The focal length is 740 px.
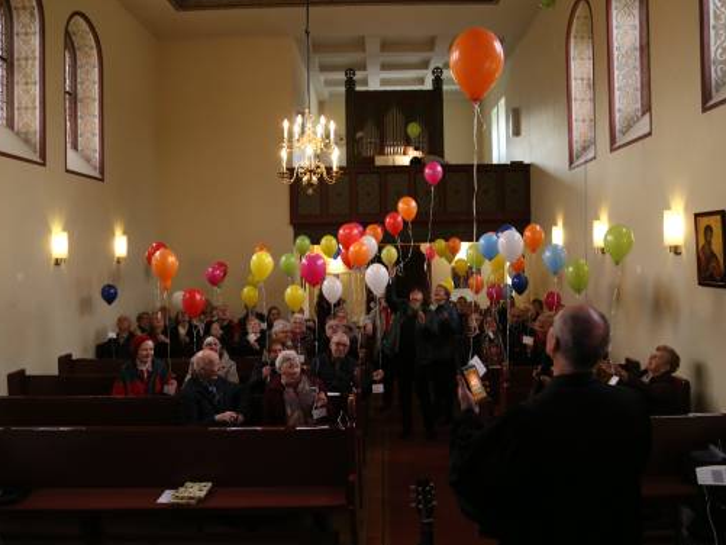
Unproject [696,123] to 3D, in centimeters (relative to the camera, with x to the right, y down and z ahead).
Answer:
(329, -147, 723)

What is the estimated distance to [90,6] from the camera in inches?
453

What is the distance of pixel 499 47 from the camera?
630cm

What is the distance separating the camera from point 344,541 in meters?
6.01

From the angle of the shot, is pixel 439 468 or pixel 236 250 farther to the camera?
pixel 236 250

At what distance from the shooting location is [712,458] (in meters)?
5.29

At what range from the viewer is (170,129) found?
48.9ft

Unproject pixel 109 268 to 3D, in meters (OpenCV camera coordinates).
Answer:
(-4.09, -0.06, 12.06)

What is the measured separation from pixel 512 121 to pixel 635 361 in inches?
324

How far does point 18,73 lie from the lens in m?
9.77

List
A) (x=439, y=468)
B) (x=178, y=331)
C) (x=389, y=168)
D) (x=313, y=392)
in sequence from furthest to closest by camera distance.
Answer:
(x=389, y=168), (x=178, y=331), (x=439, y=468), (x=313, y=392)

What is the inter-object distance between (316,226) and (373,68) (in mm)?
6234

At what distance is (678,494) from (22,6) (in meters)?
9.50

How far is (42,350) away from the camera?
9761mm

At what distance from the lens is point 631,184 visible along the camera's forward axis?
901cm

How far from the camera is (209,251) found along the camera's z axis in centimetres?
1494

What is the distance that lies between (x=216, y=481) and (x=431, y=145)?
13634mm

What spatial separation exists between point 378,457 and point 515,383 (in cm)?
182

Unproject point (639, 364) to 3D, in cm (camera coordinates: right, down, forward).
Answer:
(328, 109, 873)

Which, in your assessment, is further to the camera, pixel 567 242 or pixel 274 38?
pixel 274 38

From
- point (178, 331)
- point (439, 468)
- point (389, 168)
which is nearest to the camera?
point (439, 468)

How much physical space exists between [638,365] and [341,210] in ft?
24.0

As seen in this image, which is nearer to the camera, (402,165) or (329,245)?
(329,245)
